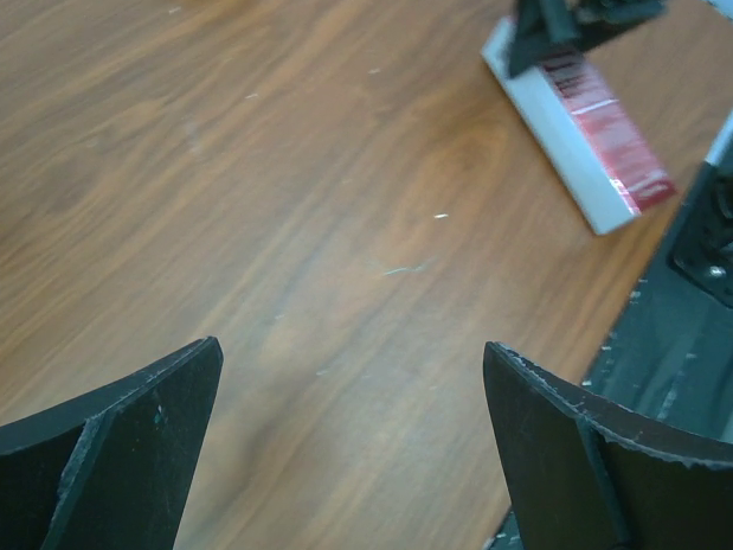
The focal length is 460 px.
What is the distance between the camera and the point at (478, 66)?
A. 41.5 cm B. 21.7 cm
A

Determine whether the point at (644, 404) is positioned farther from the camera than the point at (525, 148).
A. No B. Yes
A

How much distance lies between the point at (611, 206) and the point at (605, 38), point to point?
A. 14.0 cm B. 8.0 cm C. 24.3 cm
A

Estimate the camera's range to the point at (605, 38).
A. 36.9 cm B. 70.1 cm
A

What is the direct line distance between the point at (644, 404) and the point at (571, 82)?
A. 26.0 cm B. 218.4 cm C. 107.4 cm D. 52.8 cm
A

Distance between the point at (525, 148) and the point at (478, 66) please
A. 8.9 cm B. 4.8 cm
A

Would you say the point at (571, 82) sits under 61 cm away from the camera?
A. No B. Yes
B

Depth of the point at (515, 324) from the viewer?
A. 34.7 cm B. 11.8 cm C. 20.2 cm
A

